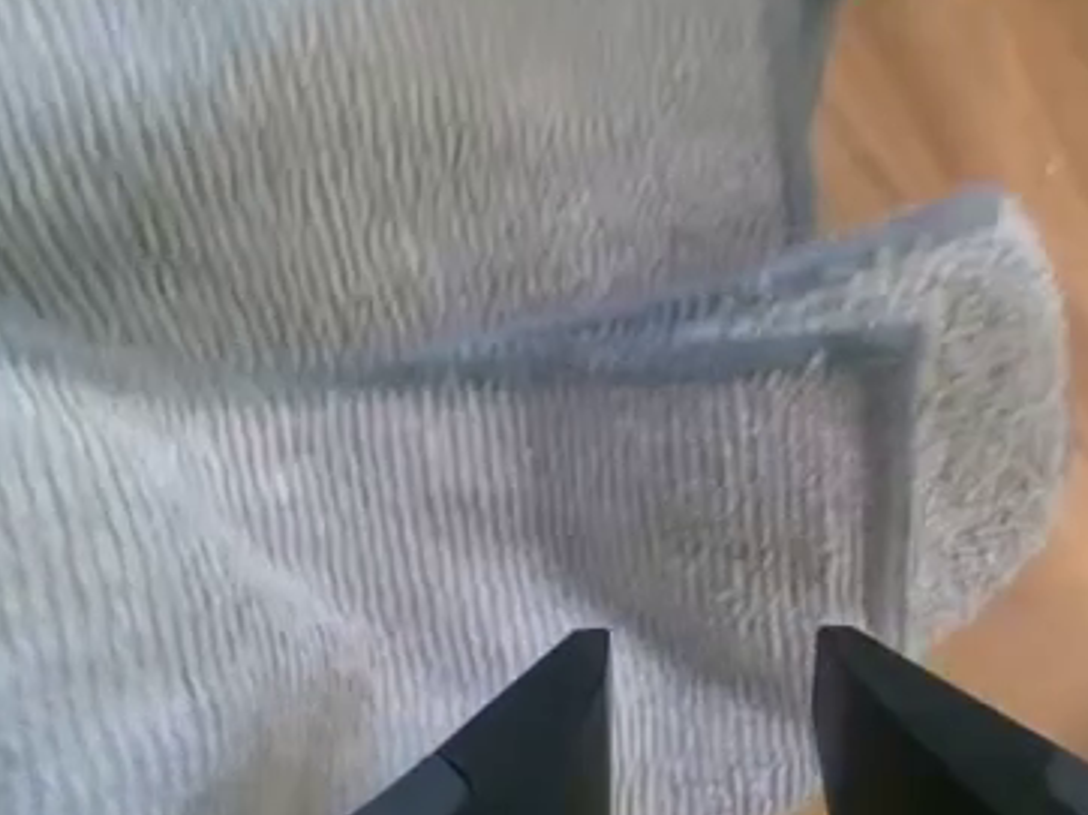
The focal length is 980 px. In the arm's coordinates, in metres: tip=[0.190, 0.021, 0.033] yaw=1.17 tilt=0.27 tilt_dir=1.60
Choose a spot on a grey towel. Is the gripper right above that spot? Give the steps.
Grey towel: pixel (707, 681)
Spot straight below the gripper: (642, 573)
Error right in the picture ≈ 0.009 m
Error up in the picture ≈ -0.017 m
Picture right, in the arm's axes = (cos(yaw), sin(yaw)) = (cos(1.17), sin(1.17)) = (0.390, 0.921)
Picture up, in the arm's axes = (-sin(yaw), cos(yaw)) = (-0.921, 0.390)
Move = error right × picture right + error up × picture up = 0.009 × (0.390, 0.921) + (-0.017) × (-0.921, 0.390) = (0.019, 0.002) m
Goal = tip + move = (0.190, 0.021) + (0.019, 0.002) = (0.209, 0.023) m
Distance to move = √(0.019² + 0.002²) = 0.019 m
Lined up (within 0.02 m)? 0.019 < 0.02, so yes
